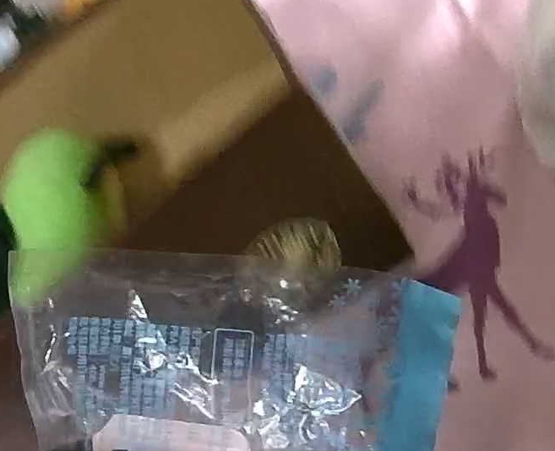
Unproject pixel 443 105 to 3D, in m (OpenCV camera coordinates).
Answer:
(0.089, -0.065, 0.325)

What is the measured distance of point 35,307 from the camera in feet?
0.476

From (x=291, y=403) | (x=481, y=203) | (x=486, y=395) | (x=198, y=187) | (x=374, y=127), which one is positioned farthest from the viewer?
(x=374, y=127)

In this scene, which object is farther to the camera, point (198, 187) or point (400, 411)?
point (198, 187)

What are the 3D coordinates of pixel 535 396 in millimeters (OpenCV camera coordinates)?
(102, 62, 224)

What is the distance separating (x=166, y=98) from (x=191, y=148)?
42 mm

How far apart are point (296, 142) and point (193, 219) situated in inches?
1.76

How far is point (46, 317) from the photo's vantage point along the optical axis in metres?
0.145

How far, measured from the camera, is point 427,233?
0.287m

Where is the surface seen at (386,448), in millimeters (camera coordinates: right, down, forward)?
(28, 54, 148)

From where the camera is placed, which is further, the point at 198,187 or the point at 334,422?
the point at 198,187

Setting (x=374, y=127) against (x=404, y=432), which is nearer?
(x=404, y=432)

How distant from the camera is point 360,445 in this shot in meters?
0.147

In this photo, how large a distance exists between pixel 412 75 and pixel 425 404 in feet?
0.795

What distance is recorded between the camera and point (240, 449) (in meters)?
0.141

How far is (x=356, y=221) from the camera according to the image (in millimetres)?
252

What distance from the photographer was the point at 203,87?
0.424 metres

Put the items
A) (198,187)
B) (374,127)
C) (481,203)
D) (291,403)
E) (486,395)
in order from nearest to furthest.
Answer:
1. (291,403)
2. (198,187)
3. (486,395)
4. (481,203)
5. (374,127)

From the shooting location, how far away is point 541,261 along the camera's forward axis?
25.2 centimetres

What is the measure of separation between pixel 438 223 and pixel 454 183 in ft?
0.075

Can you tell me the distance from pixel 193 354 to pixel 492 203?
0.594 ft

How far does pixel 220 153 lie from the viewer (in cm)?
20.7

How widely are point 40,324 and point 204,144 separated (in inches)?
10.78
